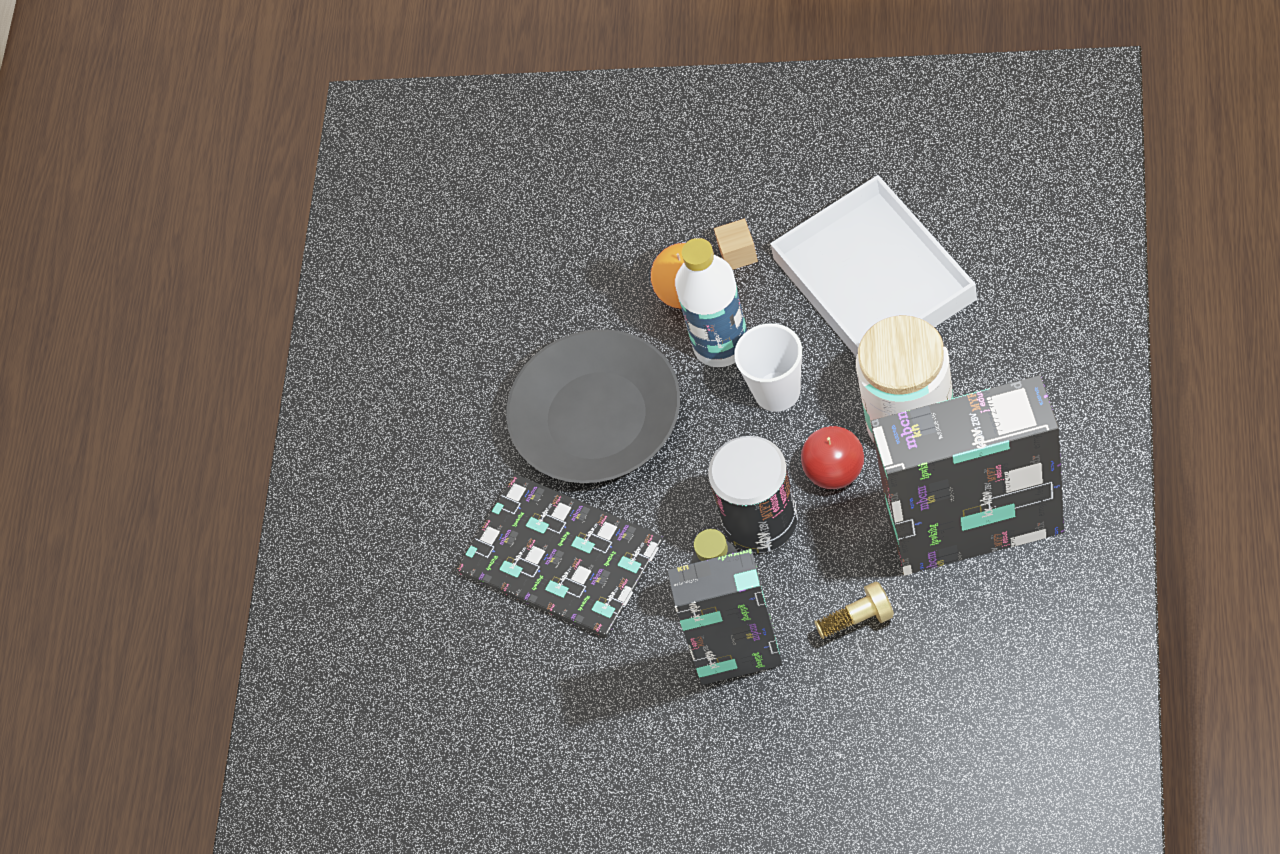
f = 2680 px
What depth does the camera see the bolt at (x=857, y=611) at? In meters, please.
Answer:
Approx. 2.53 metres.
Determine whether the jar at (x=901, y=367) or the surface at (x=741, y=48) is closer to the camera.
Answer:
The jar at (x=901, y=367).
In this image, is the bottle at (x=709, y=304) over 4 metres away from the camera?
Answer:
Nope.
the depth at the surface at (x=683, y=292)? In meters, please.
Answer:
Approx. 2.62 metres.
The surface at (x=18, y=67) vs the surface at (x=776, y=363): is the first one farther from the camera?
Answer:
Yep.
